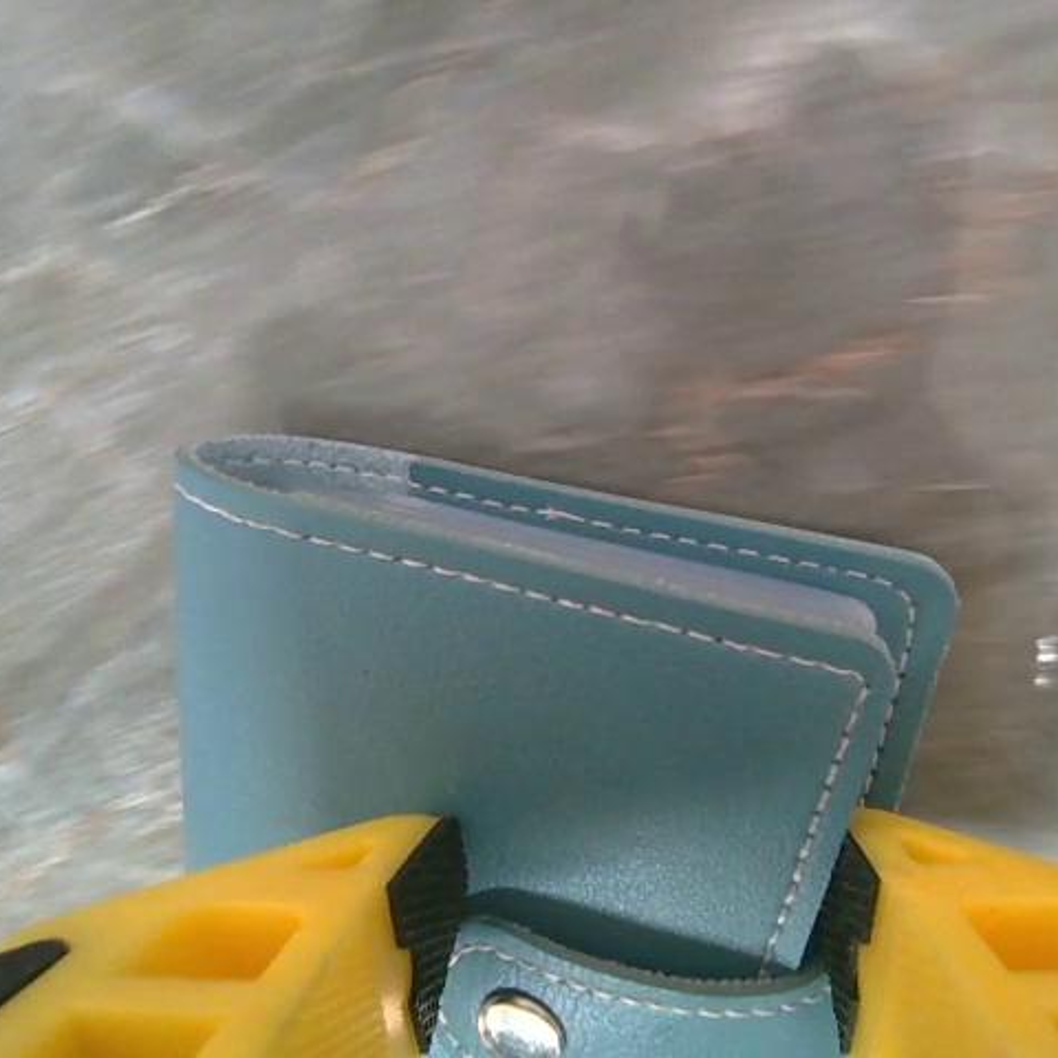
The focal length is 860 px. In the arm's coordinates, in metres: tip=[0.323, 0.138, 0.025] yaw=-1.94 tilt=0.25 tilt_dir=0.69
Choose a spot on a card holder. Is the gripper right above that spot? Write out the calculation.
Card holder: pixel (651, 699)
Where the gripper would land: (631, 845)
Gap right in the image ≈ 0.003 m
Gap up in the image ≈ 0.023 m
Image right, in the arm's axes = (cos(yaw), sin(yaw)) = (cos(-1.94), sin(-1.94)) = (-0.361, -0.933)
Image up, in the arm's axes = (-sin(yaw), cos(yaw)) = (0.933, -0.361)
Move = gap right · image right + gap up · image up = 0.003 · (-0.361, -0.933) + 0.023 · (0.933, -0.361) = (0.020, -0.011) m
Target = tip + move = (0.323, 0.138) + (0.020, -0.011) = (0.343, 0.127) m
Length of the move = √(0.020² + (-0.011)²) = 0.023 m
Lined up (within 0.02 m)? 0.023 ≥ 0.02, so no
